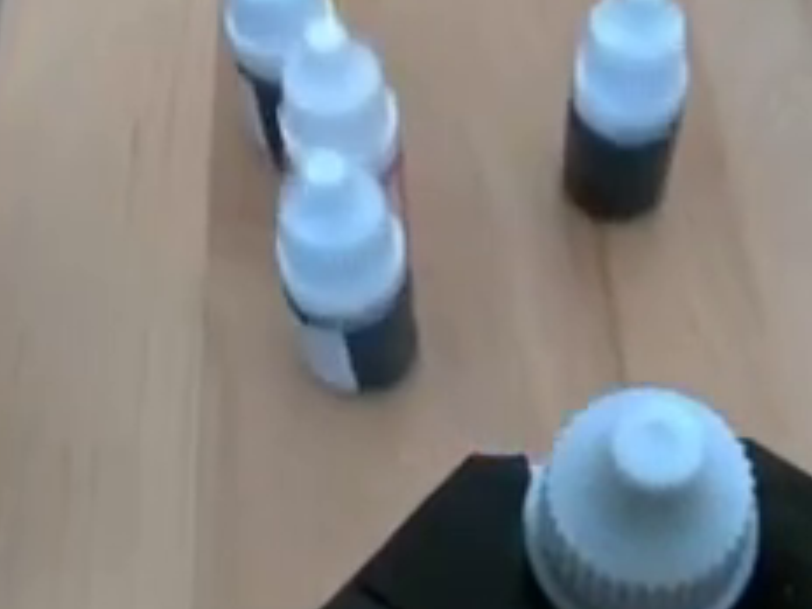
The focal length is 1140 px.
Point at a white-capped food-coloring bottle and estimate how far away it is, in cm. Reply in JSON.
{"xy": [642, 523], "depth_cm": 8.1}
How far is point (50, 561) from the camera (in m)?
0.168
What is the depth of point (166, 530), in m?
0.171
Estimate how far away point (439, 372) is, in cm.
18.5
